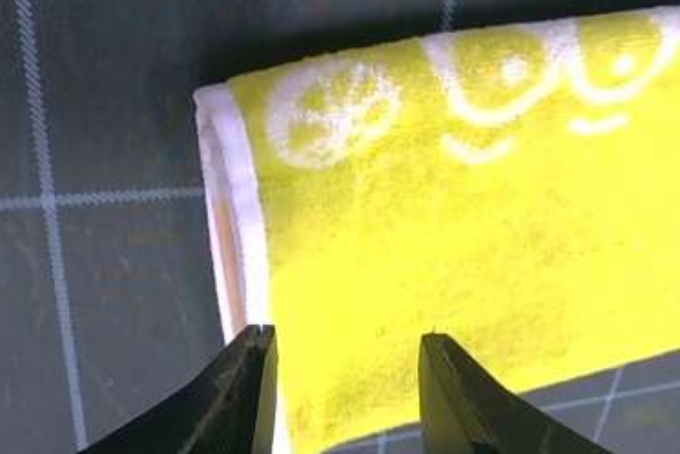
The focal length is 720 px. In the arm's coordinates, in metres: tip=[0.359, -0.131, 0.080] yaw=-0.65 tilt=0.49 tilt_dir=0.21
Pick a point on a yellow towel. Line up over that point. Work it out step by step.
Yellow towel: at (586, 196)
Going straight down, the gripper lands at: (296, 254)
Error right in the image ≈ 0.092 m
Error up in the image ≈ 0.000 m
Image right, in the arm's axes = (cos(yaw), sin(yaw)) = (cos(-0.65), sin(-0.65)) = (0.796, -0.605)
Image up, in the arm's axes = (-sin(yaw), cos(yaw)) = (0.605, 0.796)
Move = error right × image right + error up × image up = 0.092 × (0.796, -0.605) + 0.000 × (0.605, 0.796) = (0.073, -0.056) m
Goal = tip + move = (0.359, -0.131) + (0.073, -0.056) = (0.432, -0.187) m
Distance to move = √(0.073² + (-0.056)²) = 0.092 m
Lined up before moving (within 0.02 m)? 0.092 ≥ 0.02, so no
